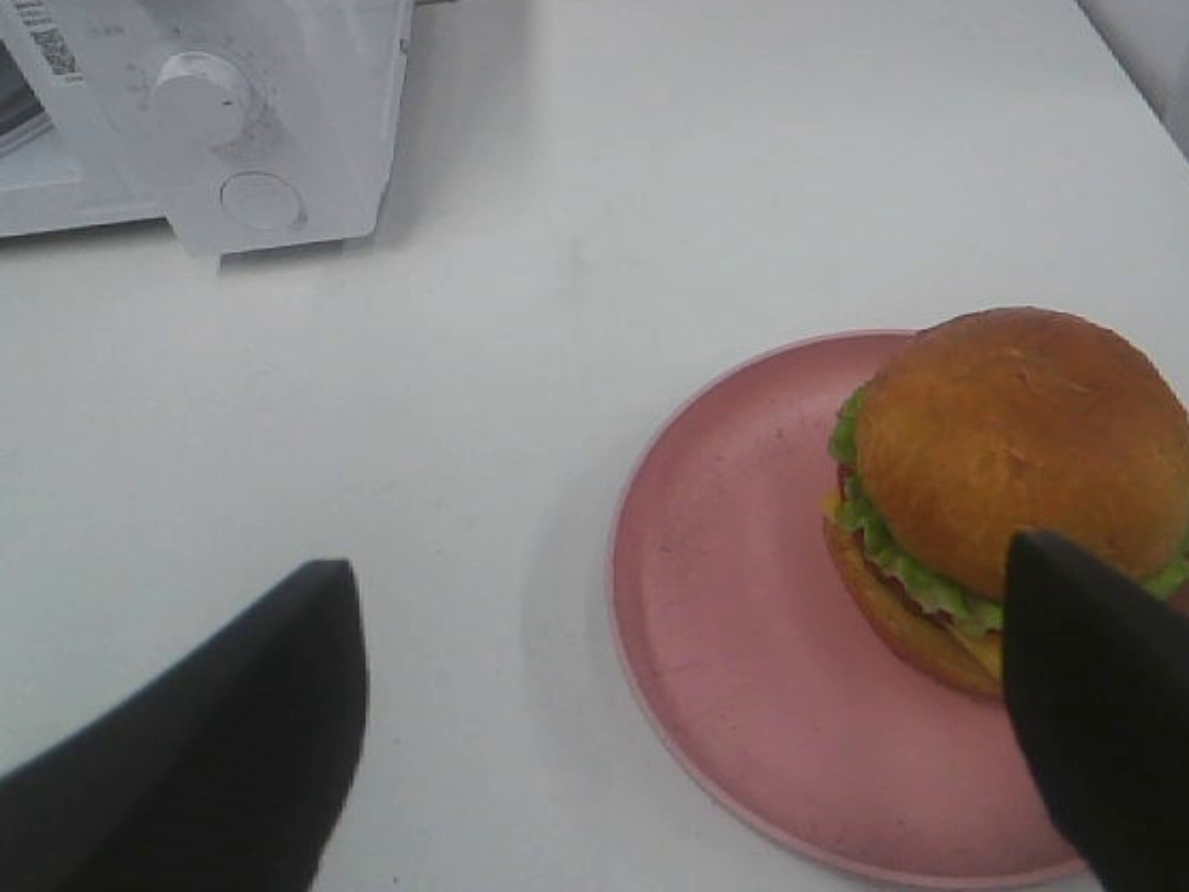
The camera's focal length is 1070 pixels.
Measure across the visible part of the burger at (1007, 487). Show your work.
Real size ≈ 12.1 cm
Edge pixels: (846, 580), (1172, 393)
Size in pixels = sqrt((1172 - 846)^2 + (580 - 393)^2) = 376 px
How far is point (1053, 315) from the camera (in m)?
0.348
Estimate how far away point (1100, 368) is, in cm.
32.8
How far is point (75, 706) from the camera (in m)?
0.391
